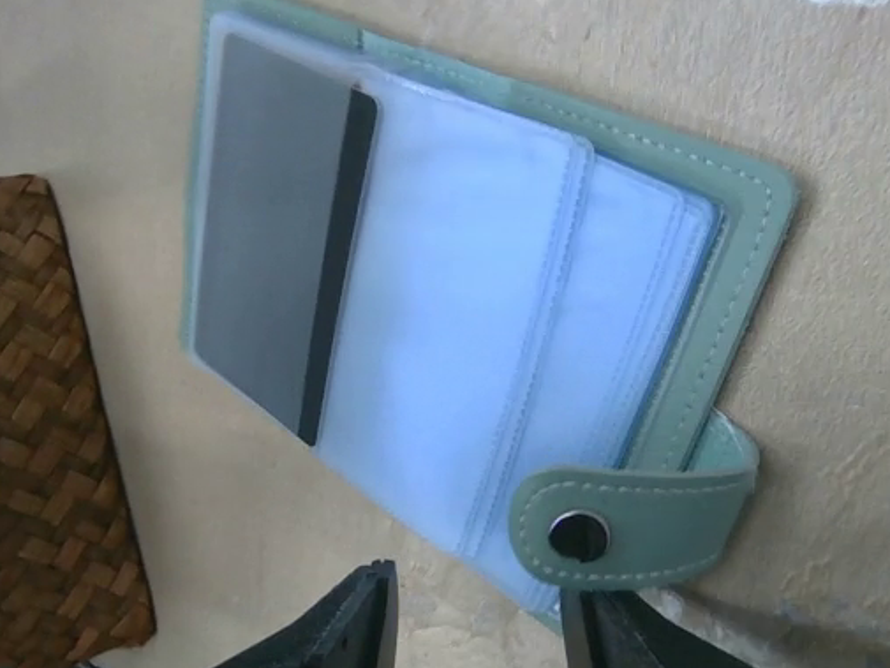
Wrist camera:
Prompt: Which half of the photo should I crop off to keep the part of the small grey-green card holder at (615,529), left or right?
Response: left

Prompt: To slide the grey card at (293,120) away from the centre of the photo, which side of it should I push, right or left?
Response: right

